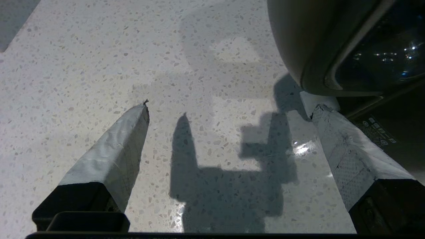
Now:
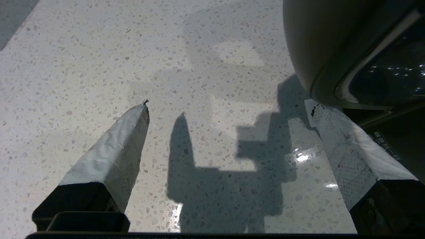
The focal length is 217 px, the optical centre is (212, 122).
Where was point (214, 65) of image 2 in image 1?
[210, 58]
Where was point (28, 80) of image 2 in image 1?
[30, 79]
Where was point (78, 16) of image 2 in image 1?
[77, 16]
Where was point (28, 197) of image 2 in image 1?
[34, 190]
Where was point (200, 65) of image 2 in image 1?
[196, 58]
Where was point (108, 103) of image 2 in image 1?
[108, 98]
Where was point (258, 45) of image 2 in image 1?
[253, 37]
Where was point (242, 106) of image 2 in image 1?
[239, 96]
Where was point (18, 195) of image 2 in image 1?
[25, 189]
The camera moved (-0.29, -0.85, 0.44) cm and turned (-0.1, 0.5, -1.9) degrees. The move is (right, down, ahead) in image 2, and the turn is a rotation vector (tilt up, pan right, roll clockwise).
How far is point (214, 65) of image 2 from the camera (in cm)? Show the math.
In image 1: (210, 58)
Lens distortion: small
Corrected for the turn = (210, 58) rotated by (0.1, -0.5, 1.9) degrees = (210, 58)
Parallax in y = 58 - 65 = -7 px, too small to triangulate
Estimated depth ≈ 19.1 cm
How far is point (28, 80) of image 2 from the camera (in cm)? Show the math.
In image 1: (30, 79)
Lens distortion: small
Corrected for the turn = (30, 79) rotated by (0.1, -0.5, 1.9) degrees = (28, 72)
Parallax in y = 72 - 80 = -8 px, too small to triangulate
Estimated depth ≈ 19.9 cm
